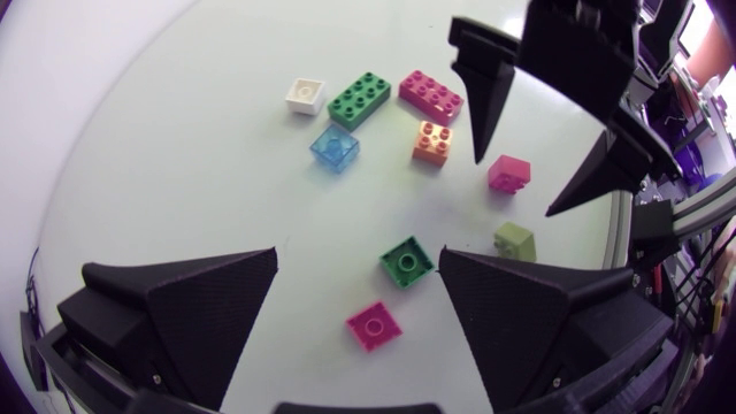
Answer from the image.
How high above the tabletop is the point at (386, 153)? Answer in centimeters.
0.0 centimetres
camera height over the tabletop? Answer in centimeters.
21.7 centimetres
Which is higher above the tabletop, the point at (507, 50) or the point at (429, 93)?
the point at (507, 50)
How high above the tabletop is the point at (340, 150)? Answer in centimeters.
2.1 centimetres
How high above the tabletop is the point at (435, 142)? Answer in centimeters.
1.9 centimetres
